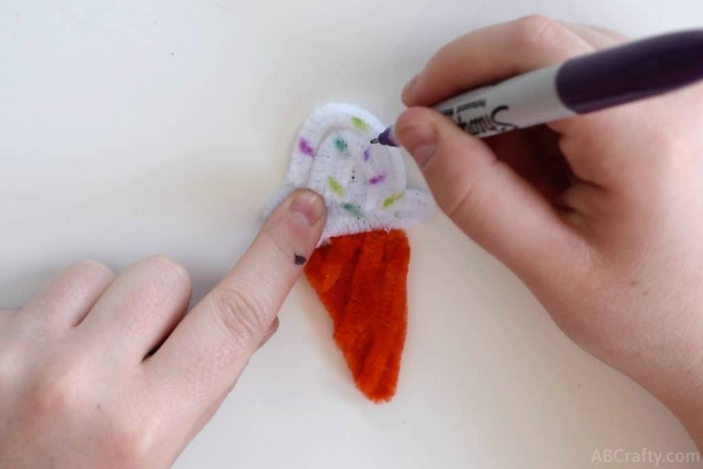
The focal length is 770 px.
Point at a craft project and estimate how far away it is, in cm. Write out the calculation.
Pixel: (360, 239)
Endpoints: (341, 104), (383, 399)
Apparent size = √((383 − 341)² + (399 − 104)²) = 298 px
Actual size ≈ 8.3 cm
Distance from the camera = focal length × actual size / apparent size = 770 × 8.3 / 298 = 21.4 cm
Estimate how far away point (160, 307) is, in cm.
20.4
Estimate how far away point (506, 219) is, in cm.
17.4
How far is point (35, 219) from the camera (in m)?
0.210
